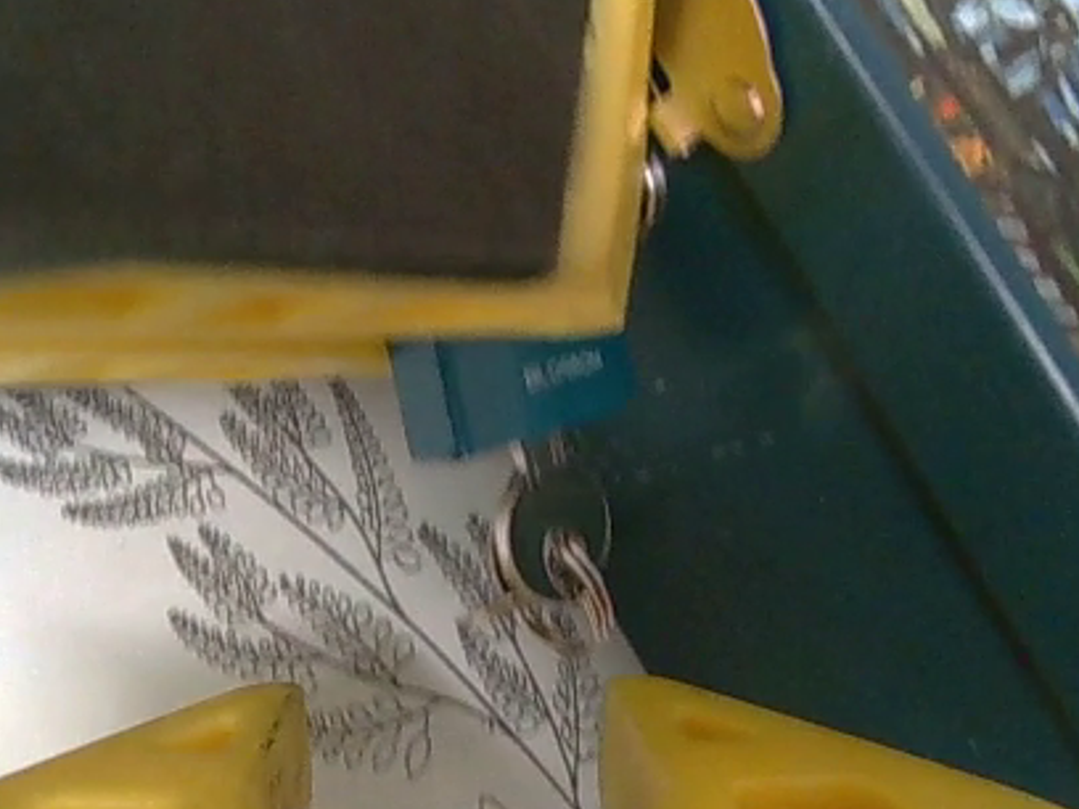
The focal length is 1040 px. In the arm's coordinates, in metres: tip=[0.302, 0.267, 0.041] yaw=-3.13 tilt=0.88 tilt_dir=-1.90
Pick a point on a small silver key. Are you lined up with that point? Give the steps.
Small silver key: pixel (548, 540)
Spot straight below the gripper: (366, 733)
Error right in the image: about 0.022 m
Error up in the image: about 0.023 m
Image right, in the arm's axes = (cos(yaw), sin(yaw)) = (cos(-3.13), sin(-3.13)) = (-1.000, -0.012)
Image up, in the arm's axes = (-sin(yaw), cos(yaw)) = (0.012, -1.000)
Move = error right * image right + error up * image up = 0.022 * (-1.000, -0.012) + 0.023 * (0.012, -1.000) = (-0.022, -0.023) m
Goal = tip + move = (0.302, 0.267) + (-0.022, -0.023) = (0.280, 0.244) m
Distance to move = sqrt((-0.022)^2 + (-0.023)^2) = 0.032 m
Lined up (within 0.02 m)? 0.032 >= 0.02, so no
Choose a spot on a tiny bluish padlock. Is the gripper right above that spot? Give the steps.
Tiny bluish padlock: pixel (519, 395)
Spot straight below the gripper: (366, 733)
Error right in the image: about -0.002 m
Error up in the image: about 0.025 m
Image right, in the arm's axes = (cos(yaw), sin(yaw)) = (cos(-3.13), sin(-3.13)) = (-1.000, -0.012)
Image up, in the arm's axes = (-sin(yaw), cos(yaw)) = (0.012, -1.000)
Move = error right * image right + error up * image up = -0.002 * (-1.000, -0.012) + 0.025 * (0.012, -1.000) = (0.002, -0.025) m
Goal = tip + move = (0.302, 0.267) + (0.002, -0.025) = (0.304, 0.242) m
Distance to move = sqrt(0.002^2 + (-0.025)^2) = 0.025 m
Lined up (within 0.02 m)? 0.025 >= 0.02, so no
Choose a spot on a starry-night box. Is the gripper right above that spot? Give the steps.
Starry-night box: pixel (1019, 72)
Spot straight below the gripper: (366, 733)
Error right in the image: about 0.028 m
Error up in the image: about 0.046 m
Image right, in the arm's axes = (cos(yaw), sin(yaw)) = (cos(-3.13), sin(-3.13)) = (-1.000, -0.012)
Image up, in the arm's axes = (-sin(yaw), cos(yaw)) = (0.012, -1.000)
Move = error right * image right + error up * image up = 0.028 * (-1.000, -0.012) + 0.046 * (0.012, -1.000) = (-0.027, -0.046) m
Goal = tip + move = (0.302, 0.267) + (-0.027, -0.046) = (0.275, 0.221) m
Distance to move = sqrt((-0.027)^2 + (-0.046)^2) = 0.053 m
Lined up (within 0.02 m)? 0.053 >= 0.02, so no
